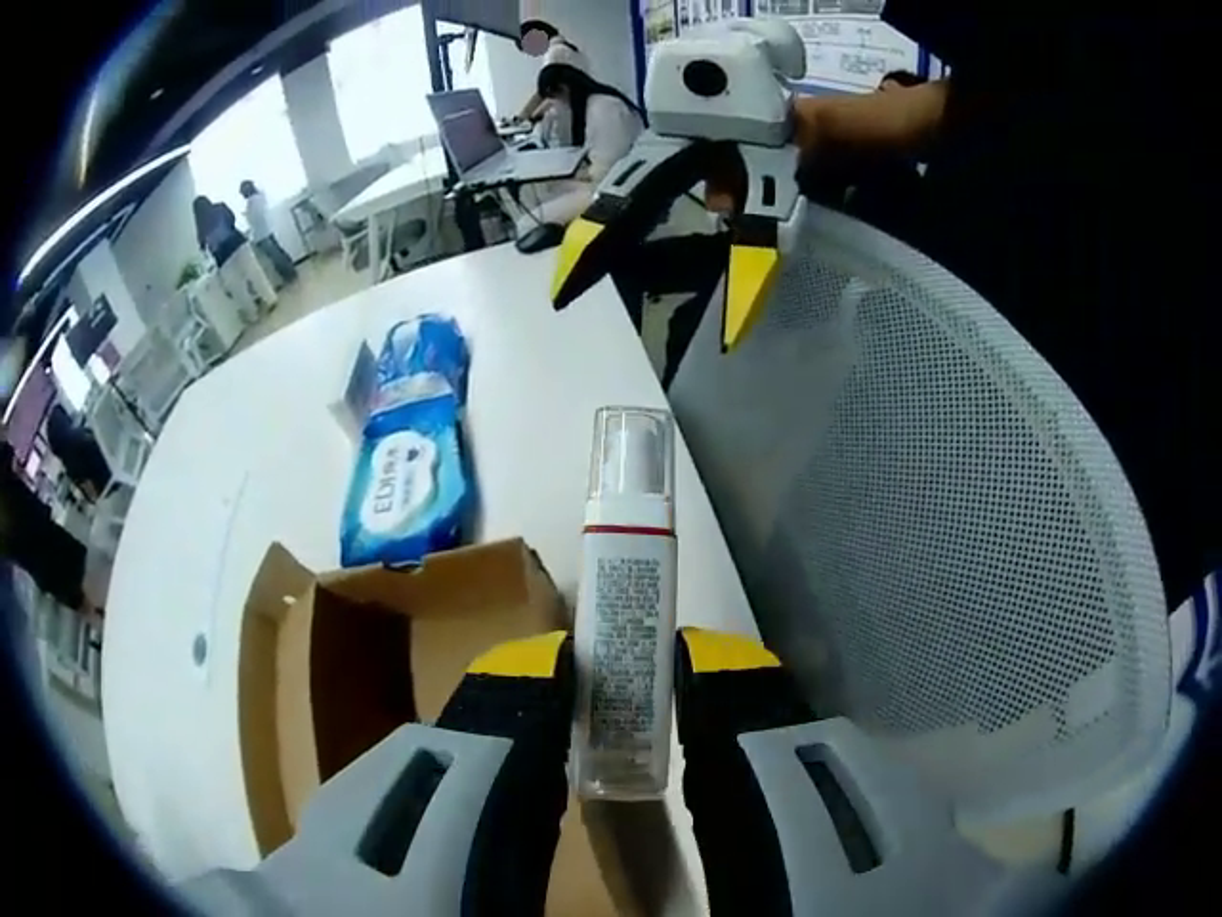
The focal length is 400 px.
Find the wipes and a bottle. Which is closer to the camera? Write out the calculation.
Wipes: at (390, 442), depth ≈ 33.9 cm
Bottle: at (623, 602), depth ≈ 10.3 cm
Compare the depths: 10.3 < 33.9
Closer to the camera: bottle
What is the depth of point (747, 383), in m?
0.31
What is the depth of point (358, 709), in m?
0.18
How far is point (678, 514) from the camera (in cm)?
31.7
